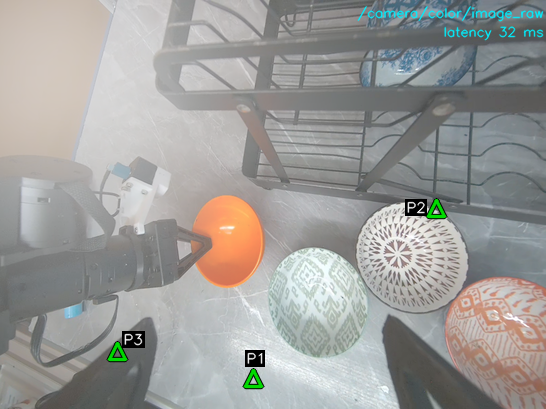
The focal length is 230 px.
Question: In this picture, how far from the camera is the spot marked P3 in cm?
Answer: 7.4

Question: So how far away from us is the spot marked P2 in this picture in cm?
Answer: 28.8

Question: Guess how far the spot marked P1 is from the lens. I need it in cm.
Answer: 34.2

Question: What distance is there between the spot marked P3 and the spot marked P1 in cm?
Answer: 33.1

